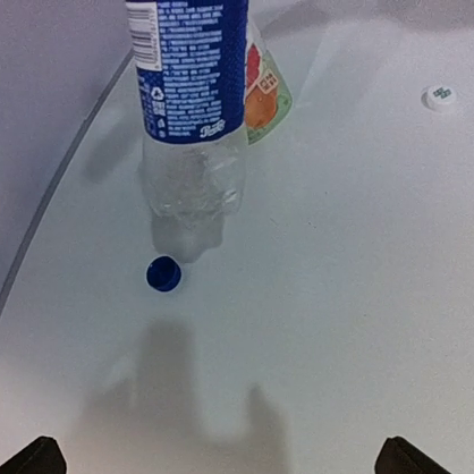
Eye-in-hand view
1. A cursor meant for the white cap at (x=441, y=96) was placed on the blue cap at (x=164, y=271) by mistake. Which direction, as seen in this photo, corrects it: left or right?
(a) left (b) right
b
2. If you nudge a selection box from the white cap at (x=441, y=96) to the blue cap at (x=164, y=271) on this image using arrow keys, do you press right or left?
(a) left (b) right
a
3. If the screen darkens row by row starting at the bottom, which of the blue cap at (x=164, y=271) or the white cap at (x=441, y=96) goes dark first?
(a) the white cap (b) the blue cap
b
